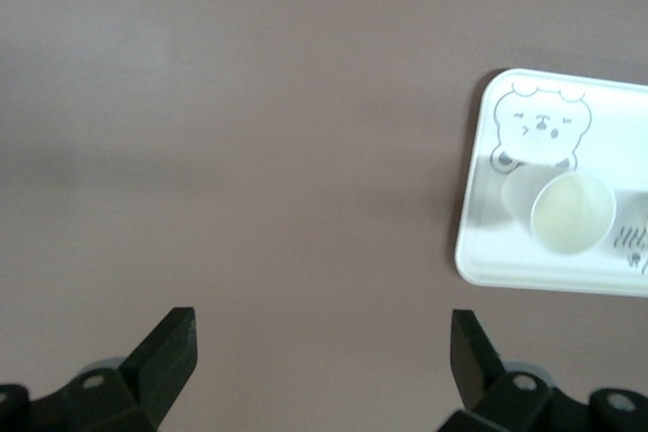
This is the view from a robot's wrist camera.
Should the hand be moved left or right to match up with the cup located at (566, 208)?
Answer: right
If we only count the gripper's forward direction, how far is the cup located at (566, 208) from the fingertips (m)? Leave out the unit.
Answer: 0.245
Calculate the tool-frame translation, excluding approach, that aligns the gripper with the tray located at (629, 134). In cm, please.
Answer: right: 29.7, up: 7.2
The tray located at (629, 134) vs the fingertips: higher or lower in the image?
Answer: higher
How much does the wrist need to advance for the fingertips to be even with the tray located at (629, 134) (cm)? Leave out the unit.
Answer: 28.7
